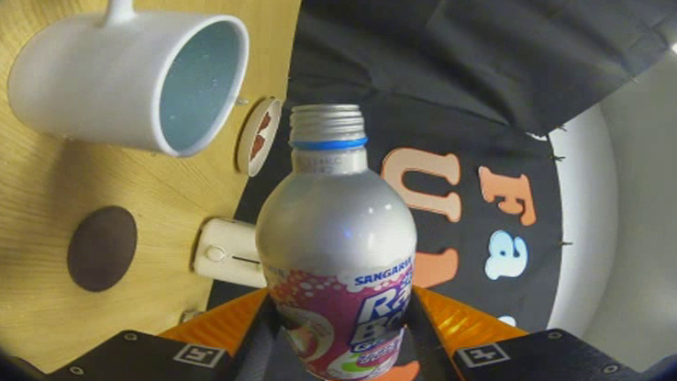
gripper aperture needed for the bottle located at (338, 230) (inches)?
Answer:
2 in
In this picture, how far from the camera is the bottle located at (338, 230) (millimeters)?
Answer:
96 mm
